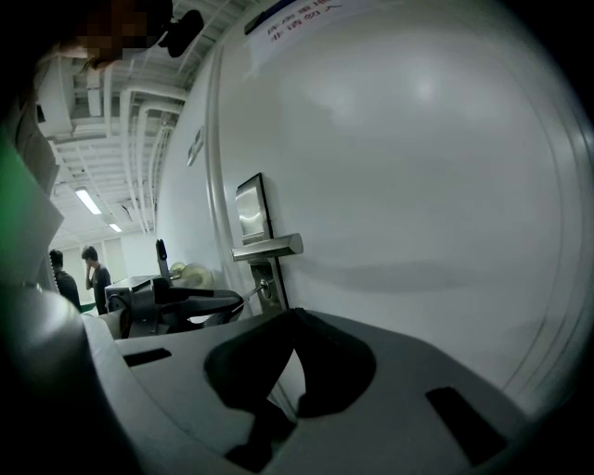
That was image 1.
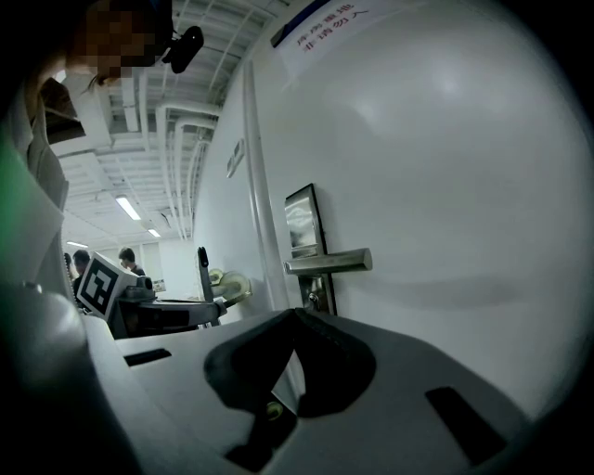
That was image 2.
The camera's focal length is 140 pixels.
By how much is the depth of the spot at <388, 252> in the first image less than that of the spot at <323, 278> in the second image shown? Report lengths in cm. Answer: 8.1 cm
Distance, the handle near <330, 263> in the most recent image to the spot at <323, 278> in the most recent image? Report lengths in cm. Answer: 8.4 cm
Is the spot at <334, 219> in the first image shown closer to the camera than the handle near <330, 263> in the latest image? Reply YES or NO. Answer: NO
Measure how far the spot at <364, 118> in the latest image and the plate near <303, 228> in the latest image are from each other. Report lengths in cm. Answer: 19.3 cm
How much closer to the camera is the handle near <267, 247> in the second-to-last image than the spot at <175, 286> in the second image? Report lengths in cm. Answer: 364.2 cm
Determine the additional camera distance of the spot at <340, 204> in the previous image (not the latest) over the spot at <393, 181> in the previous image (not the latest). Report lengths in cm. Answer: 3.7 cm
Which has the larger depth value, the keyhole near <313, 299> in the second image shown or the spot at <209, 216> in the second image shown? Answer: the spot at <209, 216> in the second image shown
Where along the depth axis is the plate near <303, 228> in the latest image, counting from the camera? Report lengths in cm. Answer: 24.0 cm
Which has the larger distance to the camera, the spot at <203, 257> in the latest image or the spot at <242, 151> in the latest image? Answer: the spot at <242, 151> in the latest image
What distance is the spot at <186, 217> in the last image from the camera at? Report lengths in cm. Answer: 276.6 cm
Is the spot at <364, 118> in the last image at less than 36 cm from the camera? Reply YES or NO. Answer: YES
